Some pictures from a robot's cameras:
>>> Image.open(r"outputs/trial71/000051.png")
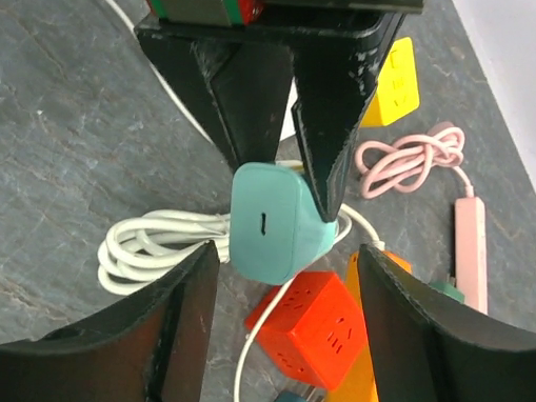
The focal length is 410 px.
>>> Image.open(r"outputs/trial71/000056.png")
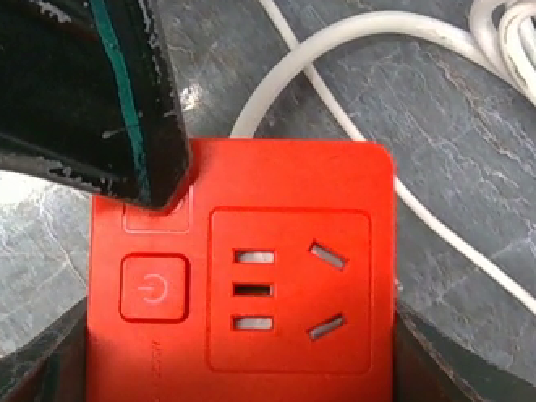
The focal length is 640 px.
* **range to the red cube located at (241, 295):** 4.7 inches
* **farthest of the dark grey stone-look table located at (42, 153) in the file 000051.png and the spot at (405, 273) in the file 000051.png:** The dark grey stone-look table located at (42, 153) in the file 000051.png
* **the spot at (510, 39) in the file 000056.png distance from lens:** 7.6 inches
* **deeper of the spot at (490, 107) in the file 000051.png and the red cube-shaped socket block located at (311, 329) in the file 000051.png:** The spot at (490, 107) in the file 000051.png
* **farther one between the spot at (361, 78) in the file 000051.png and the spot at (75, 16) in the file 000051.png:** The spot at (75, 16) in the file 000051.png
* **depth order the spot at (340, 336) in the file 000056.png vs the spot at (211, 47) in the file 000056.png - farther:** The spot at (211, 47) in the file 000056.png
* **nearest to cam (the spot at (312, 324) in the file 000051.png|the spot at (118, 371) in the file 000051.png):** The spot at (118, 371) in the file 000051.png
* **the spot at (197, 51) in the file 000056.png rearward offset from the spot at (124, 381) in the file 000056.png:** 4.1 inches
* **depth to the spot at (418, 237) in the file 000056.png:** 8.6 inches
